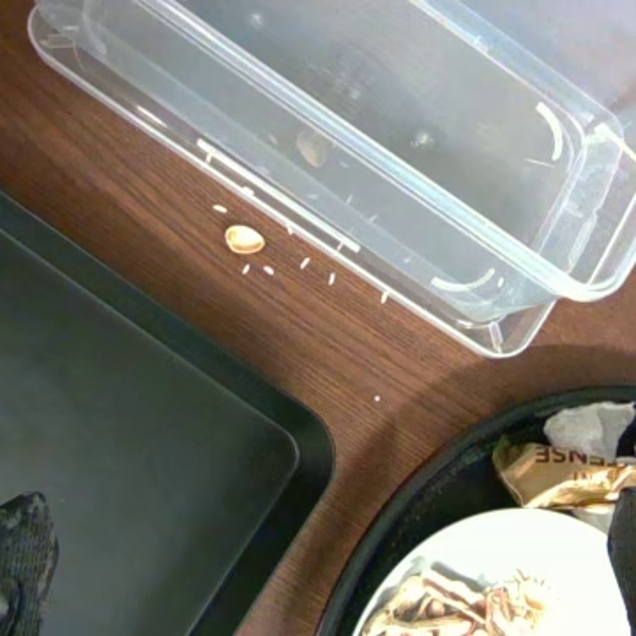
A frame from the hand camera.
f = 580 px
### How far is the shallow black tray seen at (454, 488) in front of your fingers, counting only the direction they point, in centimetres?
16.0 cm

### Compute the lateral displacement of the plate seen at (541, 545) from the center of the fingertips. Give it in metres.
right 0.102 m

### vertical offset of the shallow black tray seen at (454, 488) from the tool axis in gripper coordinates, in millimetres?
down 139 mm

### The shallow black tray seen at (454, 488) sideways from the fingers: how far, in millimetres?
right 61 mm

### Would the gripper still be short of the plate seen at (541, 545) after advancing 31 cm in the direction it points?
nope

